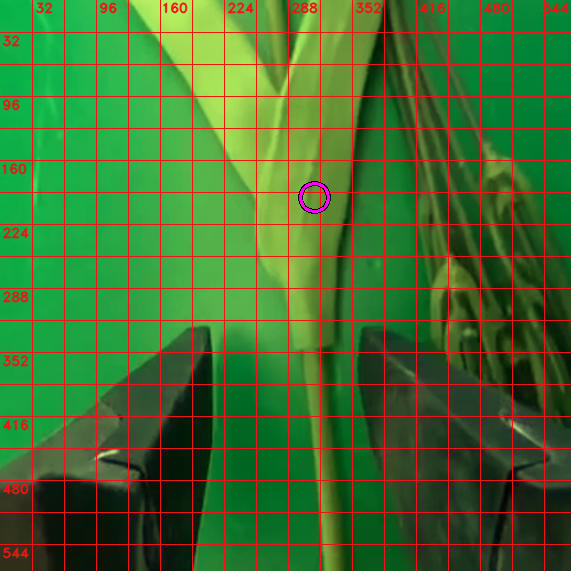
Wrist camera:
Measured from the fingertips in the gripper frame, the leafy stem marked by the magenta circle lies 1 cm to the right, 3 cm up and 1 cm forward.
